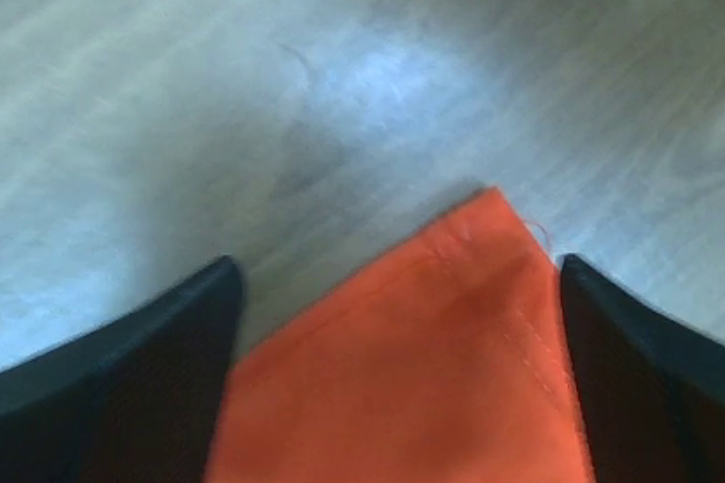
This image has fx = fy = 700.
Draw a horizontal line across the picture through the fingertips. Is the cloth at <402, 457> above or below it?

Below.

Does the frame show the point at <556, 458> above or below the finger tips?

Below.

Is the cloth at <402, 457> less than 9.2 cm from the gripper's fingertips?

Yes.

